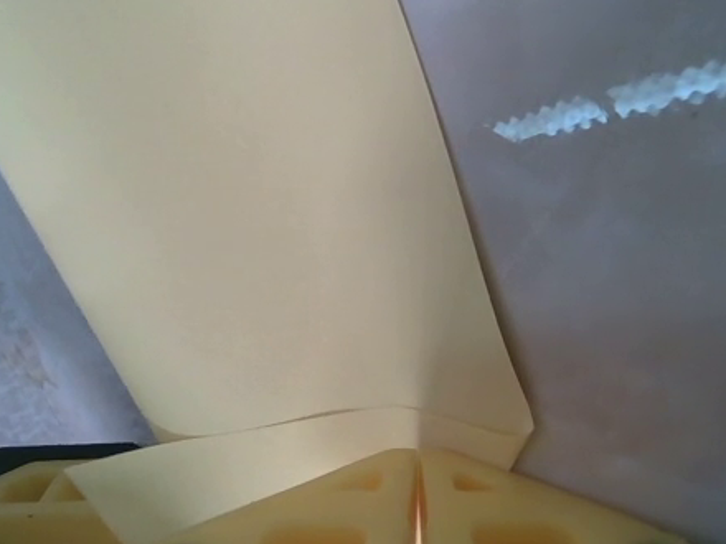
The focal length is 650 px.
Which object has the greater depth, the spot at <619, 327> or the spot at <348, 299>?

the spot at <348, 299>

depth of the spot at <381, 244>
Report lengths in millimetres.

about 79 millimetres

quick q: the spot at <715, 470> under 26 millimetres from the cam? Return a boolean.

false

